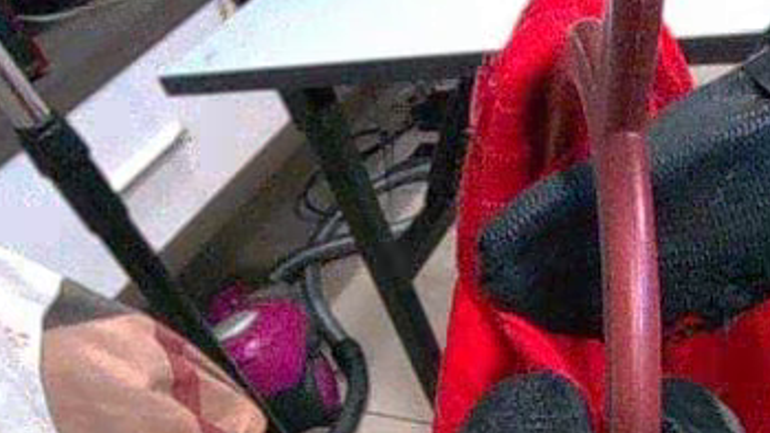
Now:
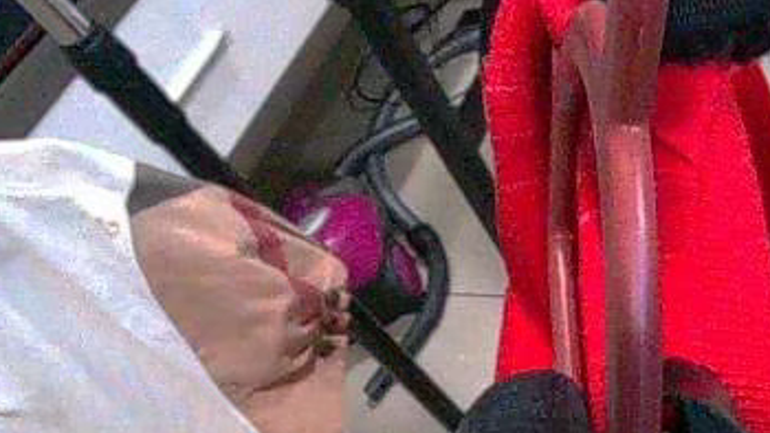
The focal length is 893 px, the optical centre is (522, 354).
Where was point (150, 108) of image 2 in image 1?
[93, 198]
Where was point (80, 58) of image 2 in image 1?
[31, 142]
